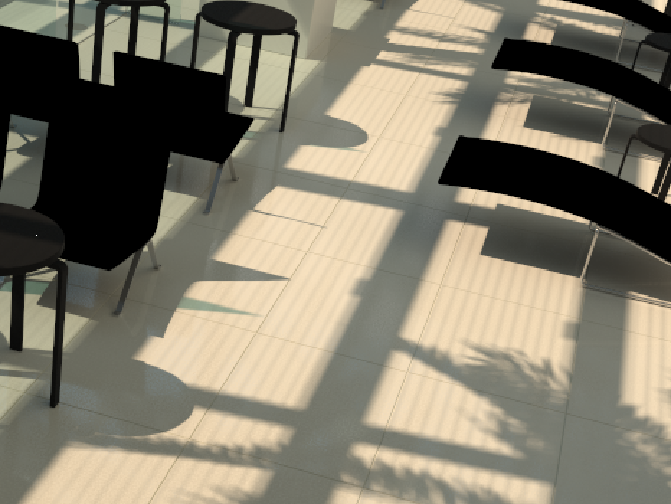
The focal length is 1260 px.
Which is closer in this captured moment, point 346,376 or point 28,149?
point 346,376

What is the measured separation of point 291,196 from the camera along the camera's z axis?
843cm

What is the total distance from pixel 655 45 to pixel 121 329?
652 cm

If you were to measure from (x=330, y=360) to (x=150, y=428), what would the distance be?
47.7 inches

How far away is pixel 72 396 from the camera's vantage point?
5790mm

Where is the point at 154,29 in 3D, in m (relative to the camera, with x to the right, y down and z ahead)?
(-1.59, -1.91, 11.32)

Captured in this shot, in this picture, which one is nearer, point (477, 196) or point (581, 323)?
point (581, 323)

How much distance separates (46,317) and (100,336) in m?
0.32

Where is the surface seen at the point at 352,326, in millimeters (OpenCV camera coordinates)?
(89, 406, 6918)

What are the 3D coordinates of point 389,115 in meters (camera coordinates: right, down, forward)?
(0.40, -1.03, 10.22)

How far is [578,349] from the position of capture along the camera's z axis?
713 centimetres

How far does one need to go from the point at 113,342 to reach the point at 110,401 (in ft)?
1.85

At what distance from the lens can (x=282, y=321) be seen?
6828 millimetres

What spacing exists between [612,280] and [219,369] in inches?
115

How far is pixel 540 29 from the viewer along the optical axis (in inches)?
527

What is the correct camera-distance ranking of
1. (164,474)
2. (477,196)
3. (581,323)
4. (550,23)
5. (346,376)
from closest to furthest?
(164,474), (346,376), (581,323), (477,196), (550,23)

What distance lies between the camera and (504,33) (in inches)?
512

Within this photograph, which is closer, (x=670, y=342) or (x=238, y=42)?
(x=670, y=342)

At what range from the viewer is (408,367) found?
660 cm

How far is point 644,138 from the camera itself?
8.99m

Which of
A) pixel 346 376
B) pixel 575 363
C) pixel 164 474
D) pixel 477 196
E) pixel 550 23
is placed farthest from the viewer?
pixel 550 23

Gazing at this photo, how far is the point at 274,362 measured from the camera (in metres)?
6.41

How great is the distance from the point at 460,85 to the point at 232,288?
4.73 metres
